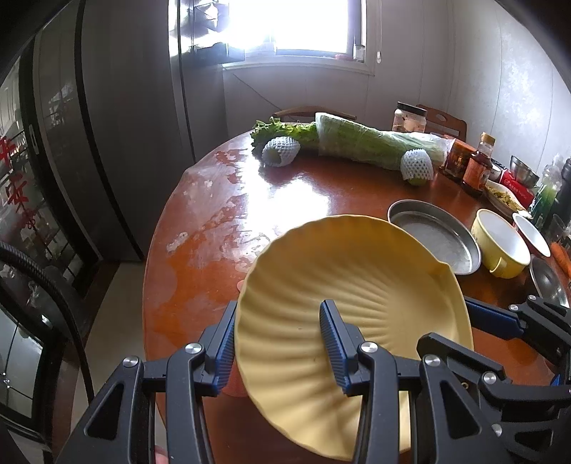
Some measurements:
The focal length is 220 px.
(1) which one is more distant the point at 293,92 or the wooden table near 221,221
(1) the wooden table near 221,221
(2) the point at 293,92
Solution: 2
(2) Quick one: the point at 198,178 nearer the lens than the point at 227,263?
(1) Yes
(2) No
Solution: 2
(3) What's the camera's distance to the steel pan near 434,239?
(1) 14.5 cm
(2) 38.6 cm
(3) 23.7 cm
Solution: 3
(4) Range to the point at 175,166?
(1) 73.1 cm
(2) 48.0 cm
(3) 31.5 cm
Solution: 1
(5) Relative to the camera, is the point at 236,353 farther off than the point at 222,234?
(1) No
(2) Yes
Solution: 1
(6) How far away does the point at 178,113 sit from the point where this was shot?
(1) 101.8 cm
(2) 173.7 cm
(3) 296.3 cm
(4) 59.7 cm
Solution: 4
(7) Straight-line distance, the wooden table near 221,221 to the steel pan near 434,239?
(1) 27.2 cm
(2) 12.9 cm
(3) 57.5 cm
Solution: 1
(8) Estimate how far the point at 178,113 lies from the point at 175,166 in the physical scene.
(1) 34.3 cm
(2) 21.3 cm
Solution: 2
